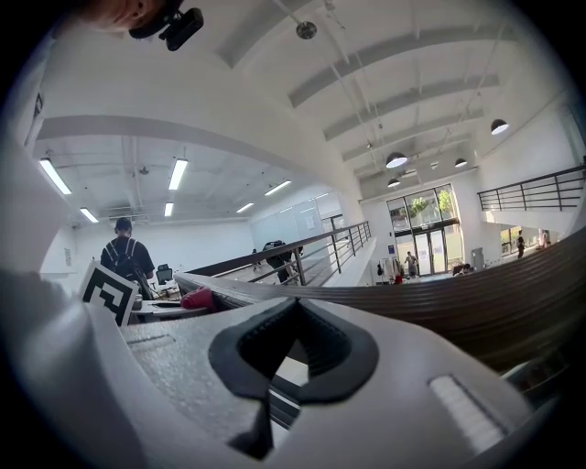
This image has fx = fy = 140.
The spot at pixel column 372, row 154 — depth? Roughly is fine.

Around 13 feet

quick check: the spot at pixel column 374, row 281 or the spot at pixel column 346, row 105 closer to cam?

The spot at pixel column 346, row 105

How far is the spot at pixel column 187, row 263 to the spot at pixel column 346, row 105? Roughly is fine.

Around 24 feet

